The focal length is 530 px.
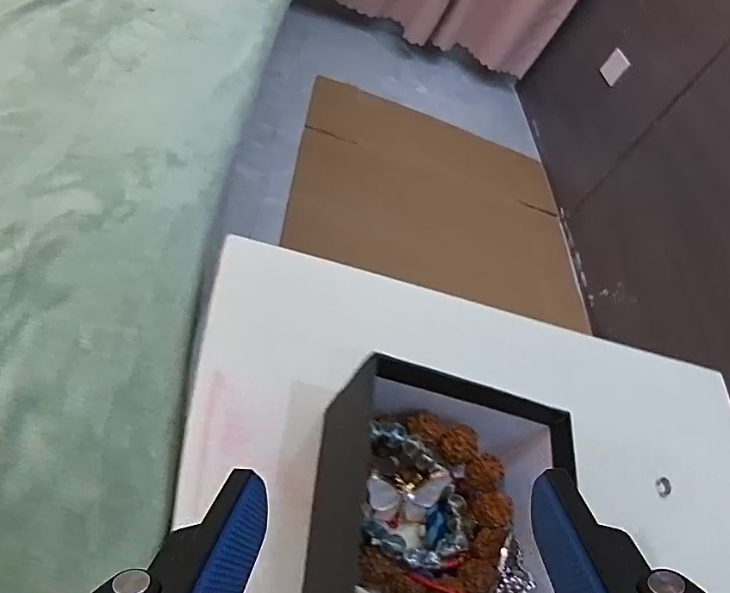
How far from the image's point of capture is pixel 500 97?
1.597 metres

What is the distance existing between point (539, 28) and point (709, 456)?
1487 millimetres

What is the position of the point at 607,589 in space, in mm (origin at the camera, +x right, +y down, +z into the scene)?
(38, 46, 68)

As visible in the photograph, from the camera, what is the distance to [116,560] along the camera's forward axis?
6.98 inches

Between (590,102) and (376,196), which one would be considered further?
(590,102)

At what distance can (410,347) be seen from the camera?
29.6cm

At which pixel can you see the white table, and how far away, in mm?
(271, 345), 262 mm

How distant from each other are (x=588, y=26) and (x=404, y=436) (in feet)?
5.085

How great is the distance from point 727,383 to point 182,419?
846mm

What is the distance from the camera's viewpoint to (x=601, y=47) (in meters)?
1.263

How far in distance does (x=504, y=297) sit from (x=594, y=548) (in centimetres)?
98.6

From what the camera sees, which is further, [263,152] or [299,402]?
[263,152]

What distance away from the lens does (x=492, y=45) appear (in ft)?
4.954

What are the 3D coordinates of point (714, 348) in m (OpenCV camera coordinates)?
(0.600, 0.079, 0.770)

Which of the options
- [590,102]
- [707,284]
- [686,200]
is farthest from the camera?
[590,102]

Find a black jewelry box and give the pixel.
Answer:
(336, 500)

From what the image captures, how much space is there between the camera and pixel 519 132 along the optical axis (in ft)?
4.928

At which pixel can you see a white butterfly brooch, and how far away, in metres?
(405, 496), 0.215 metres

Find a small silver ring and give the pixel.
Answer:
(661, 484)

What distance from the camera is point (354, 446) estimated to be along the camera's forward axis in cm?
19.4

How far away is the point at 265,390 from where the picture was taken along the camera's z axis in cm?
24.7
